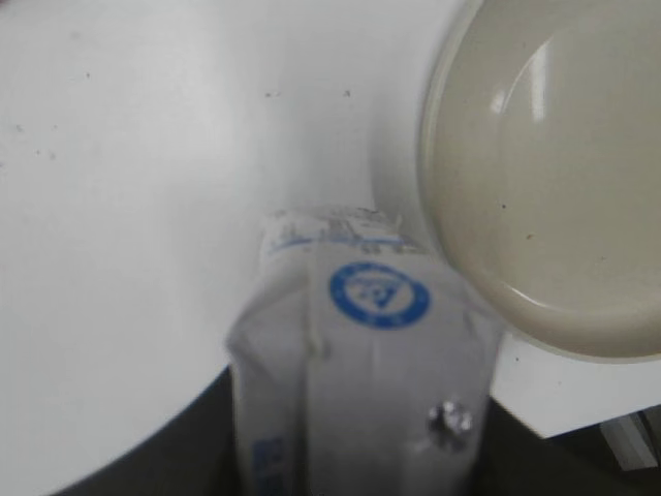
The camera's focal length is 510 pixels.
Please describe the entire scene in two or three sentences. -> A pale package with blue printing appears at the bottom centre of the view, somewhat out of focus, above a white surface marked with small dark specks. To the right is a round, cream-coloured dish or bowl that is partly cut off by the edge of the picture. A dark area is visible in the lower right corner, beyond the edge of the white surface.
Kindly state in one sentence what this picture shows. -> The picture shows a close view from above of a whitish printed package beside a round, cream-coloured vessel on a white surface.
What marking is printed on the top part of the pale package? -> It bears a round blue emblem with a white triangular design inside it.
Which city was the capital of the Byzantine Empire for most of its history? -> Constantinople was the capital of the Byzantine Empire for most of its history.
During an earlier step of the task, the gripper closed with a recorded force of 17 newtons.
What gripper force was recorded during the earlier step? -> The recorded gripper force was 17 newtons.
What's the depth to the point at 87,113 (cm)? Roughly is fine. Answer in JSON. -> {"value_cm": 18}
